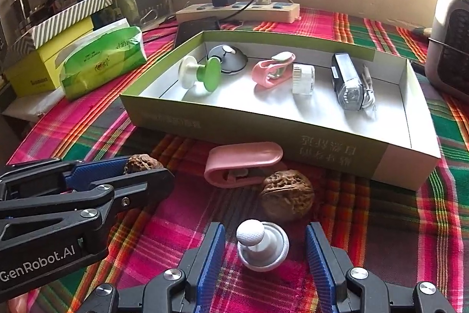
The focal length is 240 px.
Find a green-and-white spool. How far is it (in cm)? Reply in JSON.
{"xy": [203, 72], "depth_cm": 19.7}
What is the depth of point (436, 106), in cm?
20.3
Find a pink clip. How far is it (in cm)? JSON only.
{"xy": [274, 68], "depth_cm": 20.6}
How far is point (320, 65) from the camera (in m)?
0.24
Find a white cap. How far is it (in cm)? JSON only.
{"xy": [303, 78], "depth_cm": 18.8}
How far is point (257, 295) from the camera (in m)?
0.11
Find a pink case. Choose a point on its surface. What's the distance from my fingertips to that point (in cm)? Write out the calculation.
Where the fingertips would meet: at (264, 234), depth ~ 12.9 cm
Pink case: at (243, 161), depth ~ 13.2 cm
Forward = object depth - fingertip depth = 13.2 - 12.9 = 0.3 cm
Right of the fingertips ~ -1.2 cm
Down from the fingertips ~ -4.1 cm
Straight-line distance = sqrt(forward**2 + right**2 + down**2) = sqrt(0.3**2 + (-1.2)**2 + (-4.1)**2) = 4.3 cm
